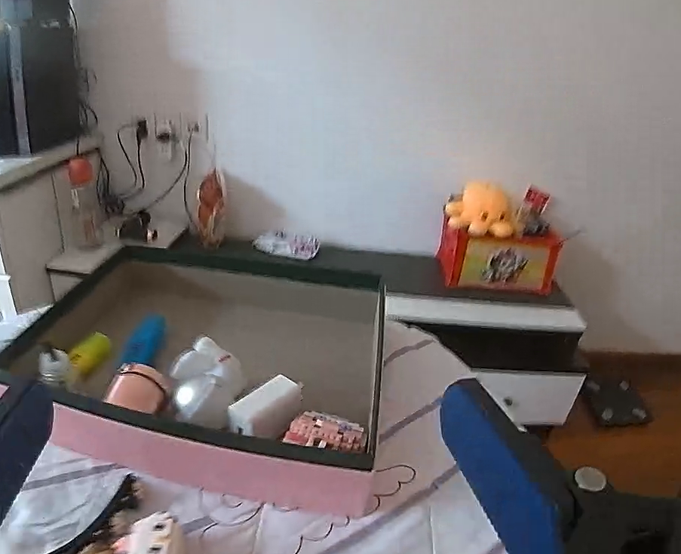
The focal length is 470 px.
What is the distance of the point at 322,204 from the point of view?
1380 millimetres

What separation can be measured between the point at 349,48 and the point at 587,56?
74.4 centimetres

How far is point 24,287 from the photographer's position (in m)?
1.002

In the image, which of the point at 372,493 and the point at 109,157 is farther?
the point at 109,157

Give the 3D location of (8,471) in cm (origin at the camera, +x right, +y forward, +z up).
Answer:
(-6.4, 7.0, -4.1)

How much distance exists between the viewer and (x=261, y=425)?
0.287m

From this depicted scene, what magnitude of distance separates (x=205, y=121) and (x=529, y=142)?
0.976 metres

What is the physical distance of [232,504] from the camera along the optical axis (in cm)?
26.4

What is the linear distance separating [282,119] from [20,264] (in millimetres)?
828

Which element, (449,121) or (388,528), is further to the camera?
(449,121)

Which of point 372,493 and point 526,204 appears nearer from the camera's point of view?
point 372,493

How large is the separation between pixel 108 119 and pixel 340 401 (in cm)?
130.6

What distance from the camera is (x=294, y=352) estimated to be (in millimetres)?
417

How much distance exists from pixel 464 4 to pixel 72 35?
1155 mm

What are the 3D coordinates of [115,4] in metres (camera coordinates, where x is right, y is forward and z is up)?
(-0.650, 1.117, 0.835)

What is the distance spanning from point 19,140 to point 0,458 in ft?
4.144

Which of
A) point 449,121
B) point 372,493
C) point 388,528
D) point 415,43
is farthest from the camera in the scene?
point 449,121

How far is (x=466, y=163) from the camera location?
4.312 feet

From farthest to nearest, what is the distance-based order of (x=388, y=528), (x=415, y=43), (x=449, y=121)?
1. (x=449, y=121)
2. (x=415, y=43)
3. (x=388, y=528)

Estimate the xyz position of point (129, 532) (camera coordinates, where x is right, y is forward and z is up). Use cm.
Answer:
(-11.6, 22.4, -15.4)

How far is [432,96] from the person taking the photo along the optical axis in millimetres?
1237

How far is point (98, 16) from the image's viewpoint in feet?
3.714

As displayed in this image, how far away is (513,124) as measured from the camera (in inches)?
49.59
